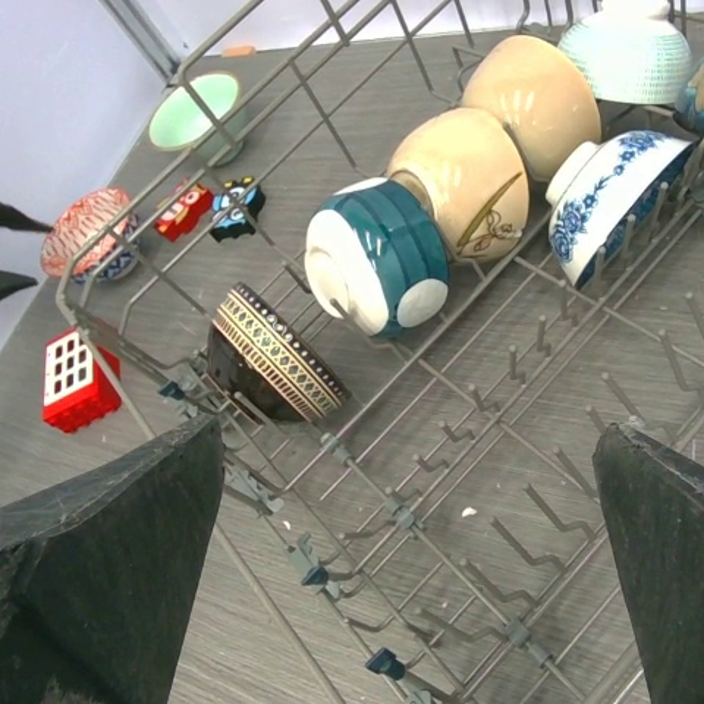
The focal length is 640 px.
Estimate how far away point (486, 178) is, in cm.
43.1
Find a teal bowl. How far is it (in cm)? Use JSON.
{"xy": [374, 257], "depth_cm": 40.7}
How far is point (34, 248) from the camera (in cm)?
81.2
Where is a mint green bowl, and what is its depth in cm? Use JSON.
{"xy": [179, 123], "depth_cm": 70.0}
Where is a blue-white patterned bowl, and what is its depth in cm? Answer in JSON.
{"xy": [607, 182], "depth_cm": 38.1}
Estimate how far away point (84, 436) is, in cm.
60.6
